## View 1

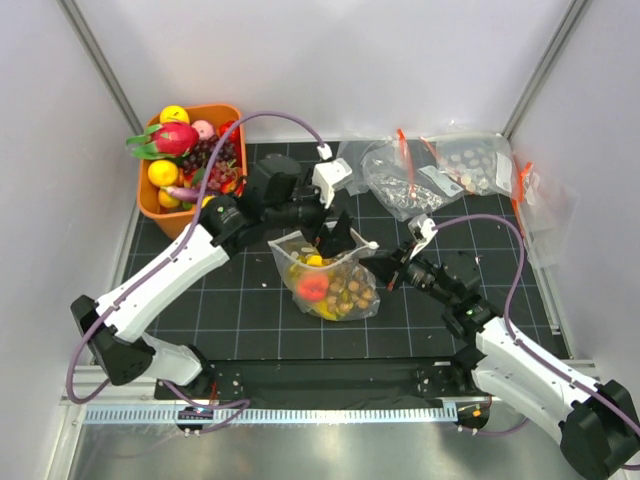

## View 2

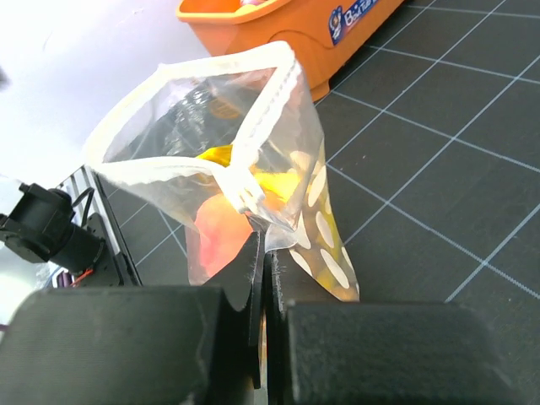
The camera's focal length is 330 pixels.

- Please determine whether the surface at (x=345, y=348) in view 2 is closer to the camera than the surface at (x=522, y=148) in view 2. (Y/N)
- Y
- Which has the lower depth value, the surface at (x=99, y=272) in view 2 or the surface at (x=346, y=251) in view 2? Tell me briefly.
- The surface at (x=346, y=251) in view 2 is nearer.
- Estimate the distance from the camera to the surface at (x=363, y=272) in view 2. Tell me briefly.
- I'd estimate 32.7 cm.
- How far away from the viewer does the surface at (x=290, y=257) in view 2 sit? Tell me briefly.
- About 11.2 cm from the camera.
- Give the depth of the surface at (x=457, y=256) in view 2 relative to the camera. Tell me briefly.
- It's about 29.7 cm away.
